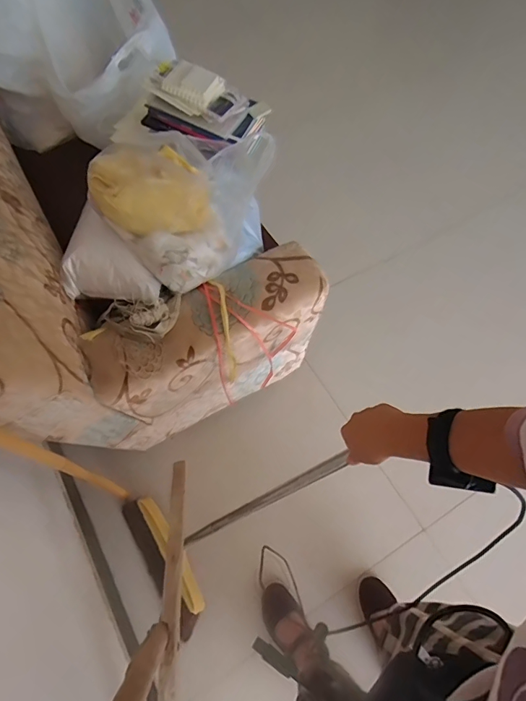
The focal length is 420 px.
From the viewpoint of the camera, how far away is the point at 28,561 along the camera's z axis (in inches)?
29.30

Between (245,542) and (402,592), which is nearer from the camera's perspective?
(402,592)

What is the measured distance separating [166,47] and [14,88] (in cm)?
35.9

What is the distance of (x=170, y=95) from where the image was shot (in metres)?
0.780

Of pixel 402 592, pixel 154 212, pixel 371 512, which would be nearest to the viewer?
pixel 154 212

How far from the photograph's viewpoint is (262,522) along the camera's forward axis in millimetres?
1204

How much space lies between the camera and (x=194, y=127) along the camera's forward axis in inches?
32.16

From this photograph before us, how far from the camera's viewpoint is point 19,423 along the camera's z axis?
0.662 meters

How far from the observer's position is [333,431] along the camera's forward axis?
1417mm

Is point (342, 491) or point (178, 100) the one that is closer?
point (178, 100)

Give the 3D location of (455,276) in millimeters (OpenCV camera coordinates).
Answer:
(746, -287, 1622)

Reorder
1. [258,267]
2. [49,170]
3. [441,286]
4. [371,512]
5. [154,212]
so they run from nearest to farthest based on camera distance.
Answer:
[154,212]
[258,267]
[371,512]
[49,170]
[441,286]

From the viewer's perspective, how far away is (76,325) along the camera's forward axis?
2.583ft

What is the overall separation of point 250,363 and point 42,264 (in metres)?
0.473

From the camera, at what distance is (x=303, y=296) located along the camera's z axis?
0.868 metres

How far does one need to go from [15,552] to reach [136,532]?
1.326 ft

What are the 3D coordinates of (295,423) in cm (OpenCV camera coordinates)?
(11.2, 24.8, 143.1)

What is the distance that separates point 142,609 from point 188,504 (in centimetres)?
32.3

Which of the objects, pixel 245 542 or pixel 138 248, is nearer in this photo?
pixel 138 248

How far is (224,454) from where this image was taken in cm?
144.4

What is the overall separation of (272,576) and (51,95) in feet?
4.080

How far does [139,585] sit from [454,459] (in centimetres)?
107.0

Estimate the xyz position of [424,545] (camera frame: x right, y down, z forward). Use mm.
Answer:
(429, 519, 1112)
